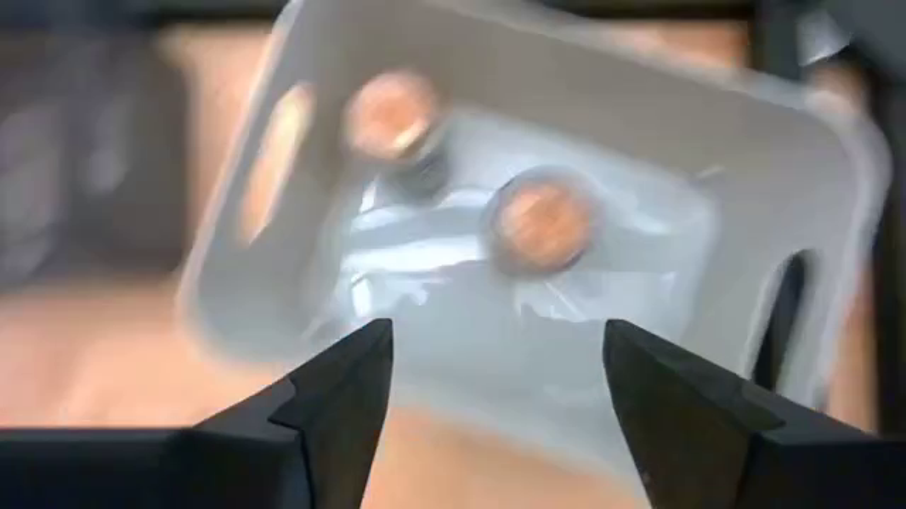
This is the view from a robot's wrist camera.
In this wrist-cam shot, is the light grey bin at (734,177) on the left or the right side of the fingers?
right
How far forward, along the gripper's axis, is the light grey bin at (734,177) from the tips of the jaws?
3.6 in
